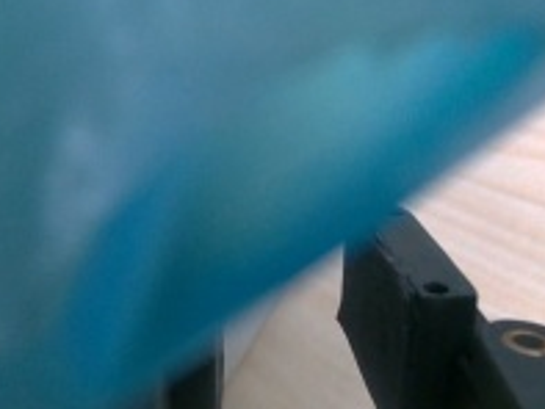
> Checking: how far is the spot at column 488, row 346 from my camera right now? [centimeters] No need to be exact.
Maybe 7 cm.
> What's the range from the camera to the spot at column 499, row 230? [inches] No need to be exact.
Close to 8 in.
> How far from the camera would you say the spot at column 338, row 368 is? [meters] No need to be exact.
Close to 0.17 m.
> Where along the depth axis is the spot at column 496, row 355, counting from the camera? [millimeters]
Looks like 71 mm.
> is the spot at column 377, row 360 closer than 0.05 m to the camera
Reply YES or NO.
NO
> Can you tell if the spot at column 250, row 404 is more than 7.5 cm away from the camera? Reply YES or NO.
YES
